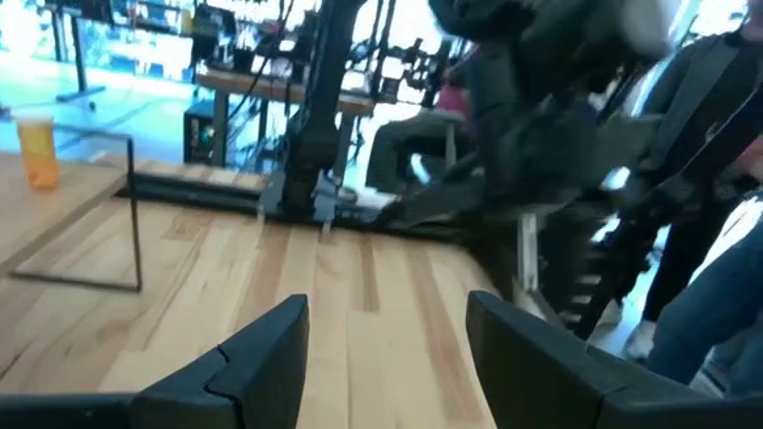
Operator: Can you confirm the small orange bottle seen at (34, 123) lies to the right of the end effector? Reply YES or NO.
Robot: NO.
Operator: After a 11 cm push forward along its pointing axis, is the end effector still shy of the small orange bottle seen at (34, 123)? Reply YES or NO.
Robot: YES.
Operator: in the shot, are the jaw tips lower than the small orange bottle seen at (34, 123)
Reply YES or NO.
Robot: YES.
